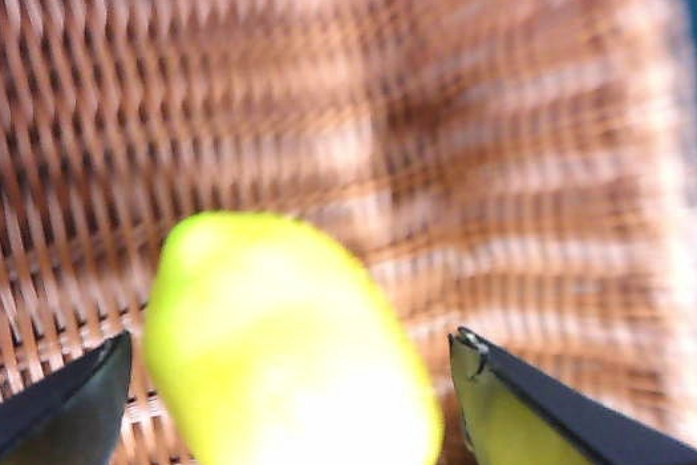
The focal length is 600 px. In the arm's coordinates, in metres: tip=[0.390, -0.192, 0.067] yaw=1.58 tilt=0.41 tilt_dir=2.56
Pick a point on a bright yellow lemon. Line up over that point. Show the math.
Bright yellow lemon: pixel (291, 373)
Spot straight below the gripper: (293, 349)
Gap right in the image ≈ -0.003 m
Gap up in the image ≈ -0.002 m
Image right, in the arm's axes = (cos(yaw), sin(yaw)) = (cos(1.58), sin(1.58)) = (-0.009, 1.000)
Image up, in the arm's axes = (-sin(yaw), cos(yaw)) = (-1.000, -0.009)
Move = gap right × image right + gap up × image up = -0.003 × (-0.009, 1.000) + (-0.002) × (-1.000, -0.009) = (0.002, -0.003) m
New position = tip + move = (0.390, -0.192) + (0.002, -0.003) = (0.392, -0.195) m
Length of the move = √(0.002² + (-0.003)²) = 0.004 m
Lined up before moving (within 0.02 m)? 0.004 < 0.02, so yes
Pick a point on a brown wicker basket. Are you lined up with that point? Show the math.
Brown wicker basket: pixel (417, 122)
Spot straight below the gripper: (293, 349)
Gap right in the image ≈ 0.050 m
Gap up in the image ≈ 0.058 m
Image right, in the arm's axes = (cos(yaw), sin(yaw)) = (cos(1.58), sin(1.58)) = (-0.009, 1.000)
Image up, in the arm's axes = (-sin(yaw), cos(yaw)) = (-1.000, -0.009)
Move = gap right × image right + gap up × image up = 0.050 × (-0.009, 1.000) + 0.058 × (-1.000, -0.009) = (-0.058, 0.049) m
New position = tip + move = (0.390, -0.192) + (-0.058, 0.049) = (0.332, -0.143) m
Length of the move = √((-0.058)² + 0.049²) = 0.076 m
Lined up (within 0.02 m)? 0.076 ≥ 0.02, so no
